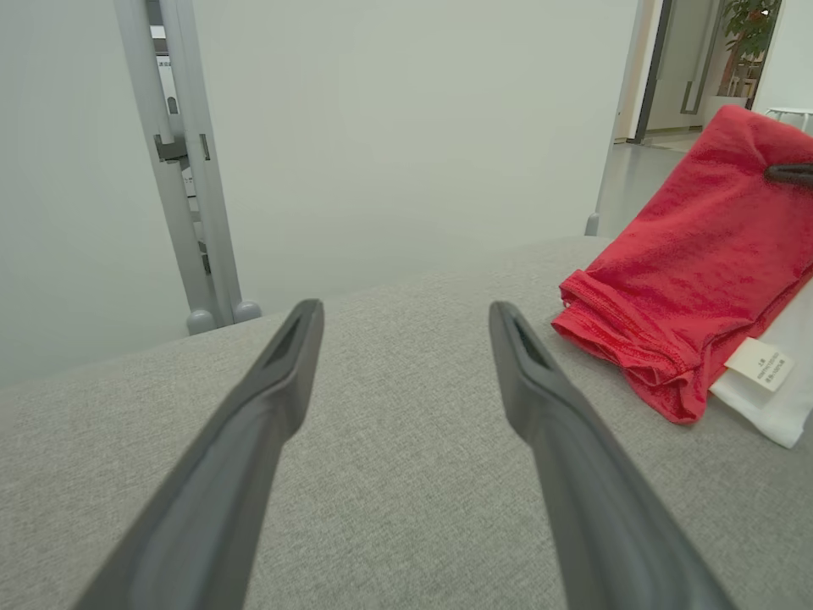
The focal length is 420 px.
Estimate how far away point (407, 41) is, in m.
0.671
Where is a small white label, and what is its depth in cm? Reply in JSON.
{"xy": [760, 363], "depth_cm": 26.2}
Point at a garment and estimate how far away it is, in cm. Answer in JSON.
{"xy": [688, 286], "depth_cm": 29.4}
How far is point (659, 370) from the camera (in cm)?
26.9
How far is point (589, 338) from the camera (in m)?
0.307
